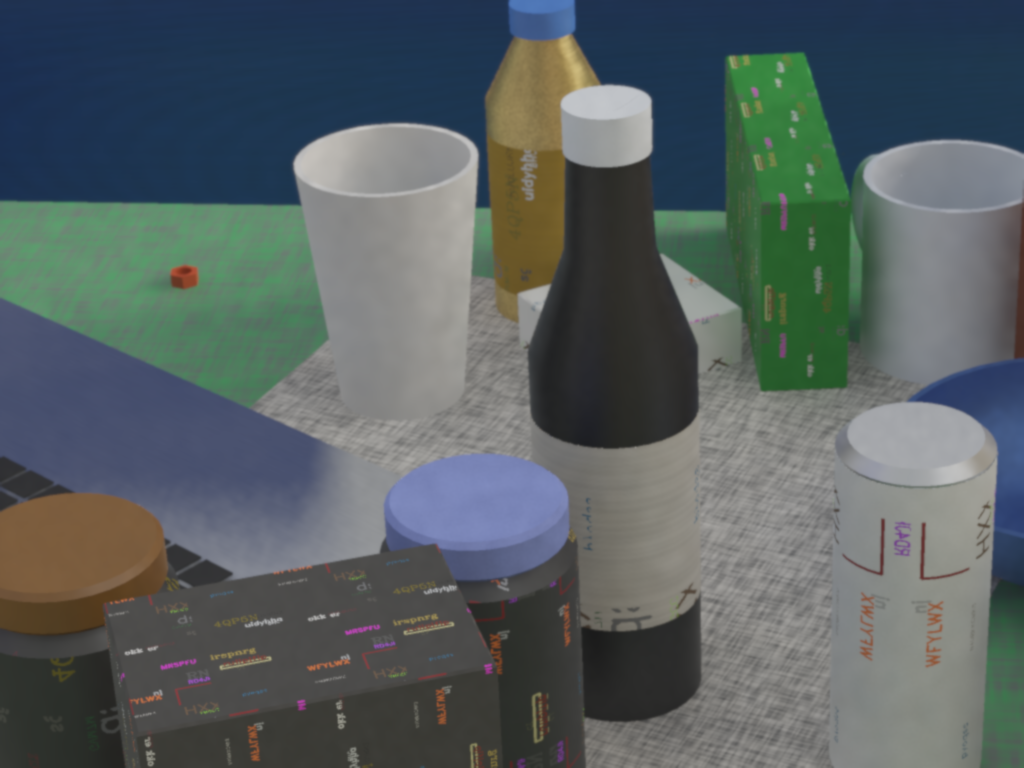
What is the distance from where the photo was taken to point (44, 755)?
2.555 ft

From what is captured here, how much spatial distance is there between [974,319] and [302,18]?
1.704 ft

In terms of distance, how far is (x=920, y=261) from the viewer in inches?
44.55

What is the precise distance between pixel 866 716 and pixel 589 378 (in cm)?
14.9

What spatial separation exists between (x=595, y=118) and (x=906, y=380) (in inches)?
14.20

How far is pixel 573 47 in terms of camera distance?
3.876ft

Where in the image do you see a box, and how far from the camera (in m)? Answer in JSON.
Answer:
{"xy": [787, 223], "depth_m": 1.119}

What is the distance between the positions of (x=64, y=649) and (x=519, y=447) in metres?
0.39

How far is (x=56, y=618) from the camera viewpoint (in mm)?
758

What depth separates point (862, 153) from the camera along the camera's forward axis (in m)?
1.49

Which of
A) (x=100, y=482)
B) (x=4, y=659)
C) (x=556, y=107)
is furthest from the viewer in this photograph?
(x=556, y=107)

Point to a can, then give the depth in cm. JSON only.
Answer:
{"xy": [910, 587], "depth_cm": 84.5}

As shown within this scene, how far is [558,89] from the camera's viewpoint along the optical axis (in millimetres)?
1175

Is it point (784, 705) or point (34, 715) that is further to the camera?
point (784, 705)

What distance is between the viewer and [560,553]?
32.83 inches

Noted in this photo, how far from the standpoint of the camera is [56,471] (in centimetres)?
109.8

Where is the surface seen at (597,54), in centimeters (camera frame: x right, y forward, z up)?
(4.9, 148.6, 19.0)

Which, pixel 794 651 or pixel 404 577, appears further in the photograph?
pixel 794 651

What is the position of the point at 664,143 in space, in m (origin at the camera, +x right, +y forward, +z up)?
(0.089, 1.506, 0.141)
